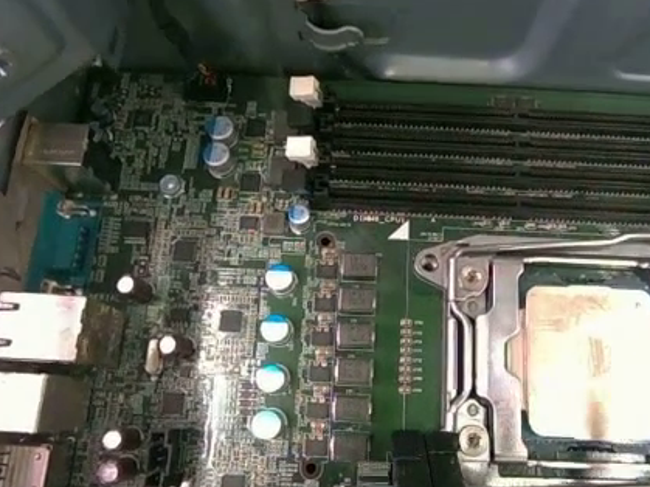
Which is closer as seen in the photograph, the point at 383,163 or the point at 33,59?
the point at 33,59

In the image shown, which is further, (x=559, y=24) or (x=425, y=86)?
(x=425, y=86)

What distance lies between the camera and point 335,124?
0.646 feet

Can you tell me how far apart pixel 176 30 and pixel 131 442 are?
0.373 ft

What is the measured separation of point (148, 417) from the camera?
0.597ft

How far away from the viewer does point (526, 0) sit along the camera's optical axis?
16.5 centimetres

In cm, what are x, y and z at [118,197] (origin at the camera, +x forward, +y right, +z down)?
(19.9, -6.4, -1.5)

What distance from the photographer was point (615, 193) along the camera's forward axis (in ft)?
0.619

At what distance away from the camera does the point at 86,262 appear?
0.192 metres

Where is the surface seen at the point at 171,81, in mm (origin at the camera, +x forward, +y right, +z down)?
(209, -51, -54)

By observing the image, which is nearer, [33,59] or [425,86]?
[33,59]

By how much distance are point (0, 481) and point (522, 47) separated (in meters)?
0.190

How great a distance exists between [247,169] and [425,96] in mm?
63

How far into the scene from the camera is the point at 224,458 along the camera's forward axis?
0.583 ft

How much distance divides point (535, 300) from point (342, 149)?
76 millimetres

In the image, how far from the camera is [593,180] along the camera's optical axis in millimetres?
190

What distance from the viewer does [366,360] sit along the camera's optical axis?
0.584 feet

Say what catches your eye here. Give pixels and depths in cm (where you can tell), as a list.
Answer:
- green circuit board [404,354]: 18.1 cm
- large square window [593,363]
